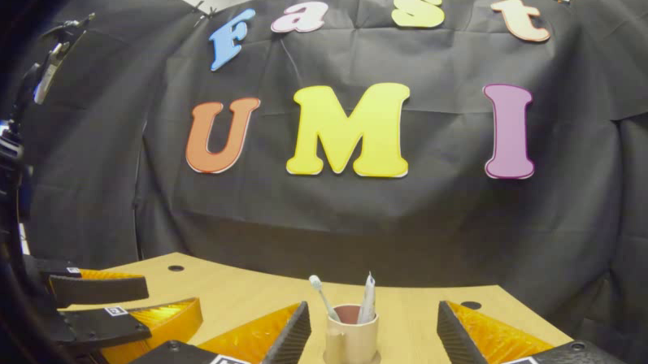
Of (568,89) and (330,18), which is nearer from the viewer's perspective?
(568,89)

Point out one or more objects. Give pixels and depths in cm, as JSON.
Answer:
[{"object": "cup", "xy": [352, 343], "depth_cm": 29.1}]

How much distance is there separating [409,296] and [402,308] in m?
0.077

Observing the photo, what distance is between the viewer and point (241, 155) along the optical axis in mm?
855

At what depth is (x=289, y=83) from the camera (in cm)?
85.6

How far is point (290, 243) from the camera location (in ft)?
2.491

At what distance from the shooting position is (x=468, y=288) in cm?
59.3

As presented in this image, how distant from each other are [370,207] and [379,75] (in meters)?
0.469

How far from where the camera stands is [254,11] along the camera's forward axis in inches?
40.11

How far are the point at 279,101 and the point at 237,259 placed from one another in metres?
0.613

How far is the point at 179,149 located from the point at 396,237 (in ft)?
2.972

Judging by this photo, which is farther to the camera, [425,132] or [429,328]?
[425,132]

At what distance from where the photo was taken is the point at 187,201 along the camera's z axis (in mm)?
893

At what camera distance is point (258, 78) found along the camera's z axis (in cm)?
90.7

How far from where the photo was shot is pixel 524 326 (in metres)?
0.329

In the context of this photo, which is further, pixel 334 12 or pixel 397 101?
pixel 334 12

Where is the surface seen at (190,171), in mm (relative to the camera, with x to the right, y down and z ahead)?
(-519, -47, 911)

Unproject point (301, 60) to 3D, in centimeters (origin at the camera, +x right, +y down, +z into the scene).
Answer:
(-10.4, -50.0, 85.9)
